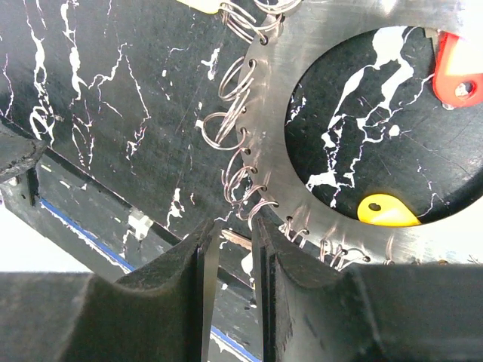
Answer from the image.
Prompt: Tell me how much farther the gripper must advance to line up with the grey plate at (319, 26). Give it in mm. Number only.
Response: 42

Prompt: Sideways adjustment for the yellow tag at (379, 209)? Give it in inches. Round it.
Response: right 3

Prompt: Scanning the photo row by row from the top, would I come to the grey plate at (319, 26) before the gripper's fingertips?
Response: Yes.

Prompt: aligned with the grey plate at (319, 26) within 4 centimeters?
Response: No.

